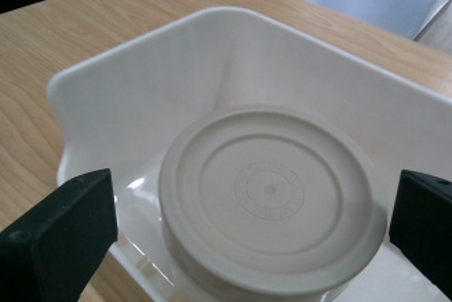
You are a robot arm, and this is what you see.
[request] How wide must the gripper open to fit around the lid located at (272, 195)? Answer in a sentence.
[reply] The estimated width of the lid located at (272, 195) is 71mm.
